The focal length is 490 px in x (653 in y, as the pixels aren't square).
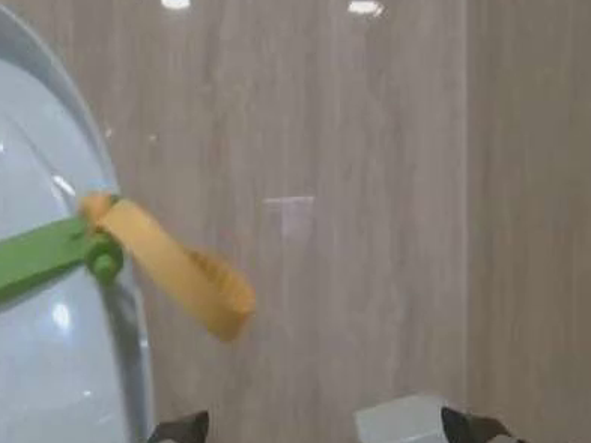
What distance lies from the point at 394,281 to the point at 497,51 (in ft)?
0.724

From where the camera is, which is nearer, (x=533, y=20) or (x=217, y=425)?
(x=533, y=20)

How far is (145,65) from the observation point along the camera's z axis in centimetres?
58.2

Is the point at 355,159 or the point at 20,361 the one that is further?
the point at 355,159

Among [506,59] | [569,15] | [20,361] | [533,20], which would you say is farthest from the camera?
[506,59]

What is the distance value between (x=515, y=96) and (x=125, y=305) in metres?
0.400

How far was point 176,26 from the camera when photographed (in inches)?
23.02

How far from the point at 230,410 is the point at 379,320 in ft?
0.640

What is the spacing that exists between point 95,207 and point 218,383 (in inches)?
13.35

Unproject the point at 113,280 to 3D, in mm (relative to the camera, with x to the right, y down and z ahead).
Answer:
(-99, 24, 265)

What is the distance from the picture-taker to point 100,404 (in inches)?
9.83

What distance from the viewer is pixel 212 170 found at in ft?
1.915

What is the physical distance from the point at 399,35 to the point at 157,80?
290mm

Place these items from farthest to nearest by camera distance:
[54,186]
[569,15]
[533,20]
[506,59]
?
[506,59]
[533,20]
[569,15]
[54,186]

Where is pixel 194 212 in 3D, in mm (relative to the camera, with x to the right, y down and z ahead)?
(-119, -7, 580)

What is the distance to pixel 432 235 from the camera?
590 mm

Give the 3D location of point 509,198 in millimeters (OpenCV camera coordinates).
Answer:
(217, -17, 493)

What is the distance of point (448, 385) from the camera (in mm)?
575

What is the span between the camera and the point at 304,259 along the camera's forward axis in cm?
58.3

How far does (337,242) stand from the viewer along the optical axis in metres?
0.585

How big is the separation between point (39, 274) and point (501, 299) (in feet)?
1.402

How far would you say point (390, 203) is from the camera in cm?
59.1

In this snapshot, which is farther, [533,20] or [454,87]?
[454,87]
